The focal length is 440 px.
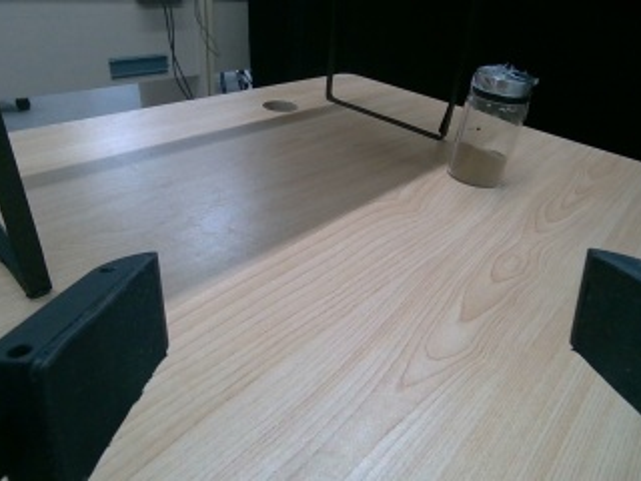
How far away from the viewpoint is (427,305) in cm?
32.5

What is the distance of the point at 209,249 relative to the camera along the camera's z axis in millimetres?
362

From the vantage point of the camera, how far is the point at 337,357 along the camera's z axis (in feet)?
0.903

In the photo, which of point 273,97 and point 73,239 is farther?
point 273,97

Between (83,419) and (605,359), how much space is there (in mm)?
98

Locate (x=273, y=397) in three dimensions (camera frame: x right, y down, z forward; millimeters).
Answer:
(-27, 89, 246)

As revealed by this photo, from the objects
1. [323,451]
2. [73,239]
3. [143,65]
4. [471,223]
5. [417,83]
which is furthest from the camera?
[143,65]

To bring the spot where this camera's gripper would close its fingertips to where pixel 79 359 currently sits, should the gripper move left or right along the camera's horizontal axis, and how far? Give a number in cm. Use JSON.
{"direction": "left", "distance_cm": 4.5}

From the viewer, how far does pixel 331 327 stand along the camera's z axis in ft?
0.977

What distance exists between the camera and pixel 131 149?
0.521 metres

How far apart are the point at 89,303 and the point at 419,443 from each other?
209mm

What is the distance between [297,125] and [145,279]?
0.592 metres

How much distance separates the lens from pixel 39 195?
1.354 feet

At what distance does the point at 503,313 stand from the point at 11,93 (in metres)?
1.669

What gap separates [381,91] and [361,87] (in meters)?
0.044

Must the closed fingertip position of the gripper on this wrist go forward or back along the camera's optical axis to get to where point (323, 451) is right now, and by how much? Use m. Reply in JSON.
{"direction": "forward", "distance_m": 0.108}

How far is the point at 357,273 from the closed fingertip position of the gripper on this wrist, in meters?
0.240

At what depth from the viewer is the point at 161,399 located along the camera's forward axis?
0.783 feet

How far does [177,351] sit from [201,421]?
0.053 meters

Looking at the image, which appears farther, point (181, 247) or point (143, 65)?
point (143, 65)

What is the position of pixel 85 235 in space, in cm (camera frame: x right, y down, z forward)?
(-19.7, -0.4, 36.3)

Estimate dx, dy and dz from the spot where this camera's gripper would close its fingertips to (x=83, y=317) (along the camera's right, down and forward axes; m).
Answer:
(-0.045, 0.004, -0.049)

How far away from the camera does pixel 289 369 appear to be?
0.866ft

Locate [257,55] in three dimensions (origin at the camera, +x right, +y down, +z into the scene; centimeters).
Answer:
(-24.0, -70.5, 165.6)

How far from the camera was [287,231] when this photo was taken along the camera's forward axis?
397 millimetres

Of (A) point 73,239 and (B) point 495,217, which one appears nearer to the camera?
(A) point 73,239

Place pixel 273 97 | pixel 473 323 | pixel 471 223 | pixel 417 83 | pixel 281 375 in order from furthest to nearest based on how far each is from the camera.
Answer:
pixel 417 83, pixel 273 97, pixel 471 223, pixel 473 323, pixel 281 375
